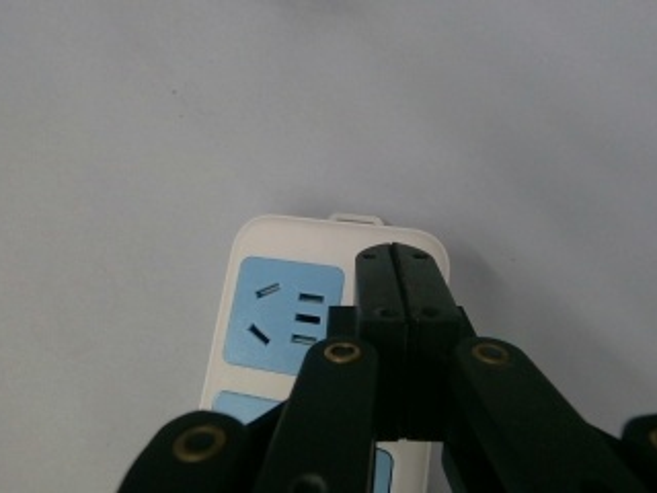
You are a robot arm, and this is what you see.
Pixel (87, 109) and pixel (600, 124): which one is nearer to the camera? Pixel (600, 124)
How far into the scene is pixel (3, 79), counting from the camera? 22.6 centimeters
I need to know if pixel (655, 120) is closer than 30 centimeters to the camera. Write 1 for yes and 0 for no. 1
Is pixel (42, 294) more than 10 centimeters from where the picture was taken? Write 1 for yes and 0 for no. 1
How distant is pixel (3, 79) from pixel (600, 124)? 27.3 centimeters
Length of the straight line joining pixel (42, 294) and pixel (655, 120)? 25.2 centimeters
